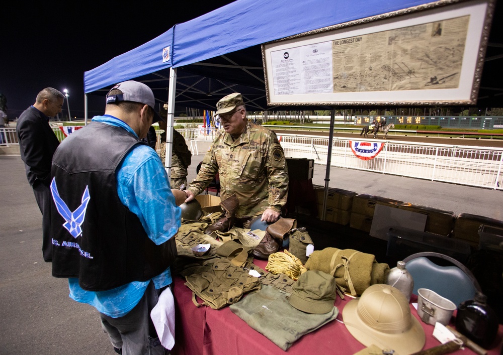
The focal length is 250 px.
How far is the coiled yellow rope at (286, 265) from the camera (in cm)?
183.4
